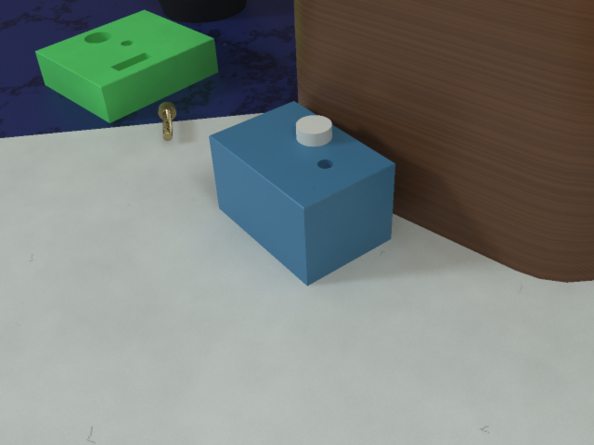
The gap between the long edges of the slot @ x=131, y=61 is 1.0 cm.
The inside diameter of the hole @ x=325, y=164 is 0.7 cm.
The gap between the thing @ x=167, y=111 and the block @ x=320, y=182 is 7.3 cm.
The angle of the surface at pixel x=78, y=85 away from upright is 0 deg.
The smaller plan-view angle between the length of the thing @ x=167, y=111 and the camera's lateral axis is 81 deg.
